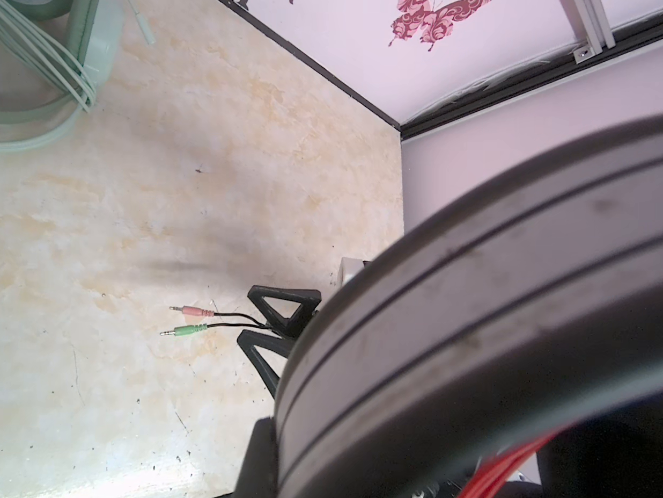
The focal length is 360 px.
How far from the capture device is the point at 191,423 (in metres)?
0.456

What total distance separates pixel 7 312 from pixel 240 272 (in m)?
0.288

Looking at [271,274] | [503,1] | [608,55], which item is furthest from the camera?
[608,55]

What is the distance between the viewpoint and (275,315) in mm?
396

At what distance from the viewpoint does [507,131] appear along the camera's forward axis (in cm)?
87.9

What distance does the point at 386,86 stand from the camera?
0.887m

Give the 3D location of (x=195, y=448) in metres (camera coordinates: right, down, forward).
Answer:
(-0.179, 0.240, 0.456)

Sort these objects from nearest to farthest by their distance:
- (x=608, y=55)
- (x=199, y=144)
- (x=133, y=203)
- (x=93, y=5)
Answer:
1. (x=93, y=5)
2. (x=133, y=203)
3. (x=199, y=144)
4. (x=608, y=55)

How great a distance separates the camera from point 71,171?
1.238 feet

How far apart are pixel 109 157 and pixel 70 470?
329mm

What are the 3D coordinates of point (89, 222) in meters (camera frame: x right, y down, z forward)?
(-0.285, -0.029, 0.386)

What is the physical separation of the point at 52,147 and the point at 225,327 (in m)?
0.303

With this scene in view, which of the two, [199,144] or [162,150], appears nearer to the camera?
[162,150]

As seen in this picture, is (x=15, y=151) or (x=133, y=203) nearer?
(x=15, y=151)

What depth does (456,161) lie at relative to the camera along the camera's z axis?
3.111 feet

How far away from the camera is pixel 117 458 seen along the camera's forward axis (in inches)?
15.15

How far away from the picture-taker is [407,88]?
902 millimetres

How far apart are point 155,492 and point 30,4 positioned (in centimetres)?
52.4

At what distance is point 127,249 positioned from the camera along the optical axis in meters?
0.416

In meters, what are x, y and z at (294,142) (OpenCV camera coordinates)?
(-0.074, -0.188, 0.669)

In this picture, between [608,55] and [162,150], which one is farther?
[608,55]

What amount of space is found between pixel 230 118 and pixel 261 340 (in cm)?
37.5

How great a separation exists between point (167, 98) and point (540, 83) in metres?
0.776
